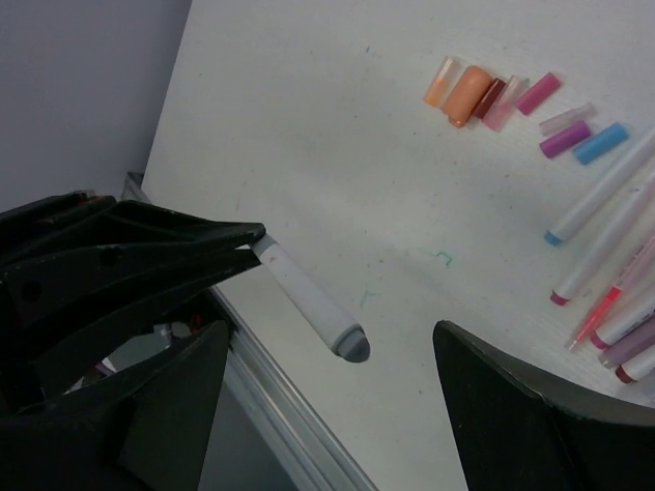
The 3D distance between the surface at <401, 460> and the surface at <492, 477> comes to 13 inches.
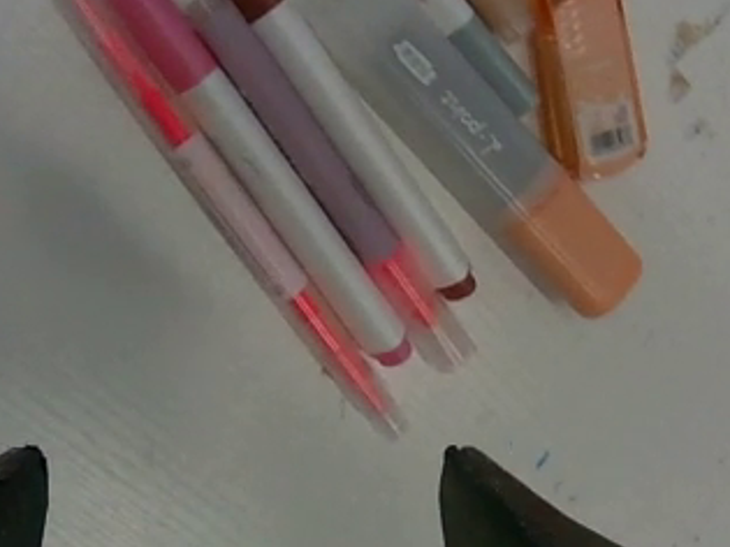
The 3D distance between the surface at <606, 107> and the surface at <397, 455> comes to 4 inches.
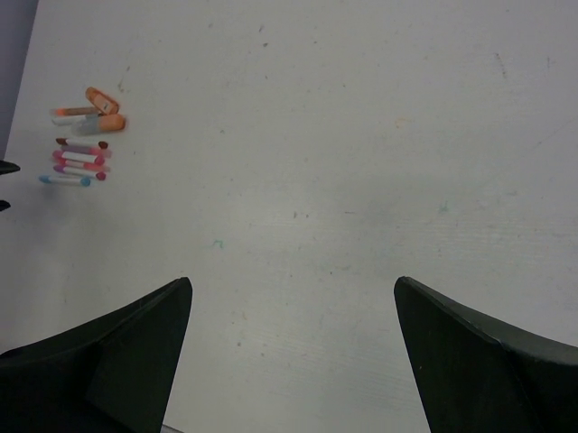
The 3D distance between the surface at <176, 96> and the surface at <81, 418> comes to 20 inches.
